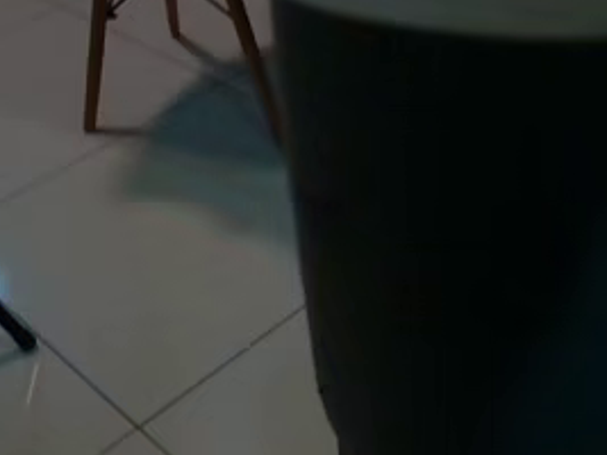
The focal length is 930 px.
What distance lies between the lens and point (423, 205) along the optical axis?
0.198ft

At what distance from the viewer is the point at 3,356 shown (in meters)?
1.22

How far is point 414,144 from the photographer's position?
0.06 metres

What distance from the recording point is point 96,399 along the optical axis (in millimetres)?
1136

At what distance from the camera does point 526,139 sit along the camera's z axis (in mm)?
56

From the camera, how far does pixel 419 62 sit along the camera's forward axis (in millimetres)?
56
